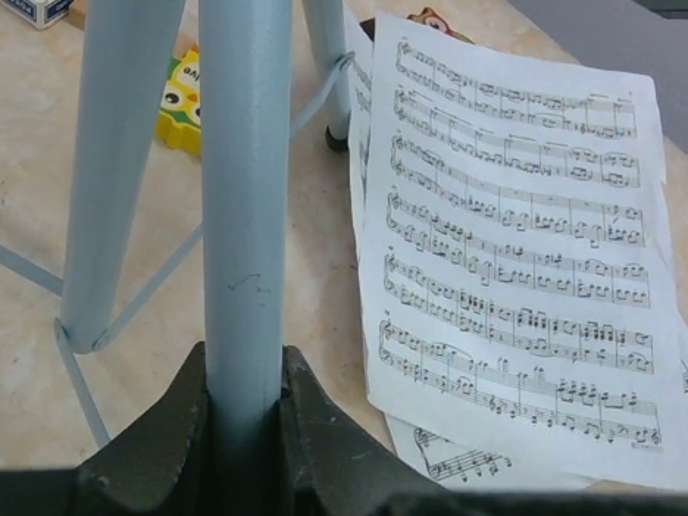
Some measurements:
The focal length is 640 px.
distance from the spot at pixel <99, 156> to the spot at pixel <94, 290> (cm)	7
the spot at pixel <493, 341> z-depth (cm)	37
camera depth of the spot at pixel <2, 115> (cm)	32
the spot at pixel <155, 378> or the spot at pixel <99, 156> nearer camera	spot at pixel <99, 156>
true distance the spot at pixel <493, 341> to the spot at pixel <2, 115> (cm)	30
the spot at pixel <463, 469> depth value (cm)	33
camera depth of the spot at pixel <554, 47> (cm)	58
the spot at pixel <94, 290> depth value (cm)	20
